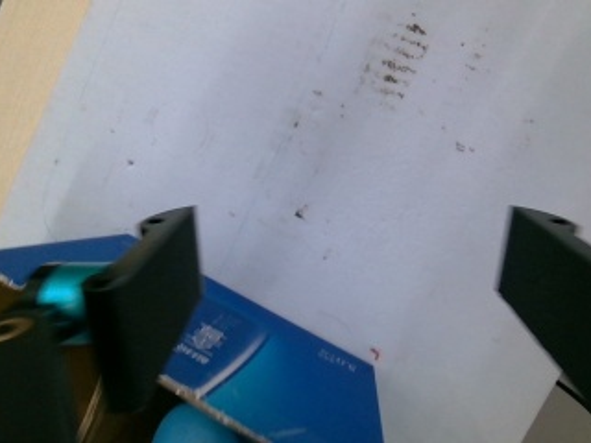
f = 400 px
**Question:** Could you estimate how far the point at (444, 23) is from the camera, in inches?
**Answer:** approx. 12 in

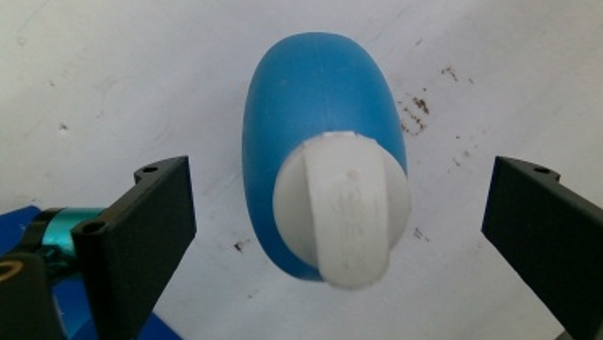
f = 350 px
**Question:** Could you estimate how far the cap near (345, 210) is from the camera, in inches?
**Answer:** approx. 3 in

